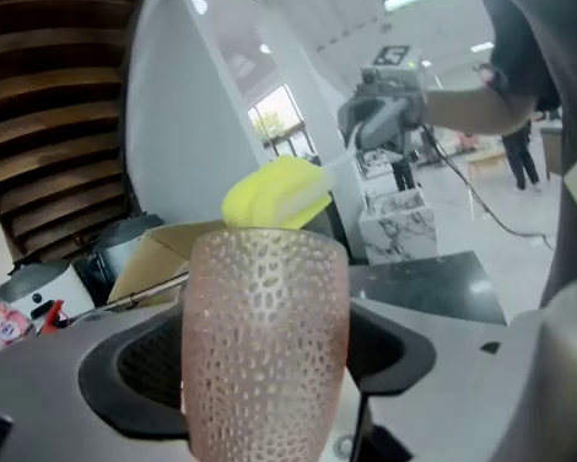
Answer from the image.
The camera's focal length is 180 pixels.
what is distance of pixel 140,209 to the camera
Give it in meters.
roughly 1.758 m

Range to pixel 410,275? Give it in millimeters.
roughly 507 mm

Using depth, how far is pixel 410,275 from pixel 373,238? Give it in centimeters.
roughly 72.3 cm

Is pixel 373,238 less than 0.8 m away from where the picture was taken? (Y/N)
N

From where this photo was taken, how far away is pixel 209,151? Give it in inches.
roughly 35.3 in

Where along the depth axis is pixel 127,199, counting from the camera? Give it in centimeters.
roughly 146.8 cm

